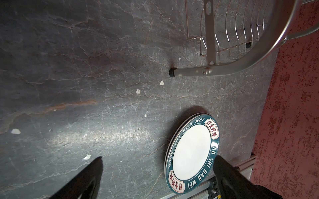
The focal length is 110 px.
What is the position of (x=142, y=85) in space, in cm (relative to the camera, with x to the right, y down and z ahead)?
(-2.6, -2.1, 18.9)

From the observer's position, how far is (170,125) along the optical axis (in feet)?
0.78

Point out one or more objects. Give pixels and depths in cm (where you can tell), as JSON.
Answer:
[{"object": "lettered plate", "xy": [191, 153], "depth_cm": 28.3}, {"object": "dish rack", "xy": [190, 72]}]

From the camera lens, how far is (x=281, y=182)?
517 millimetres

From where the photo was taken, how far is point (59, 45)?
0.416 feet

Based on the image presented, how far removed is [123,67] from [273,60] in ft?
2.21

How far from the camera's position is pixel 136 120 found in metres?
0.19

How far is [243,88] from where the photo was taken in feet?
1.28

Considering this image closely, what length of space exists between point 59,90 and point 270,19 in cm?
21.2

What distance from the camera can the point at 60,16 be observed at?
12.3 cm

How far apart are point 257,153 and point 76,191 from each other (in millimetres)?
814

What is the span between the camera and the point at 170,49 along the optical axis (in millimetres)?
206

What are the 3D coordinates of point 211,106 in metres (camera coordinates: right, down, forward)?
(0.147, 0.020, 0.309)

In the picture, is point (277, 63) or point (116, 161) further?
point (277, 63)

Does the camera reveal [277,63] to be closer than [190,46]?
No

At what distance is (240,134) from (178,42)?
1.438 feet

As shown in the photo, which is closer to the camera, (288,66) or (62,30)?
(62,30)

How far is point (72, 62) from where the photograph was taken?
0.14 meters
